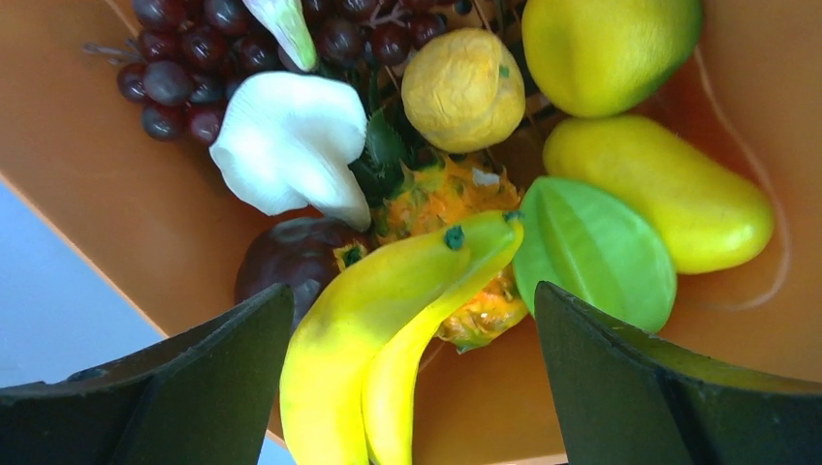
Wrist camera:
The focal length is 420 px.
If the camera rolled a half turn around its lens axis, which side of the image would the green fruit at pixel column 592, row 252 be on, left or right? left
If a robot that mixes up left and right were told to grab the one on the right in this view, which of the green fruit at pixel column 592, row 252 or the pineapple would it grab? the pineapple
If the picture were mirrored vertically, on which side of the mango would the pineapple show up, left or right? left
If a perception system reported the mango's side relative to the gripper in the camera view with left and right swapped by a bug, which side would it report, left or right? left
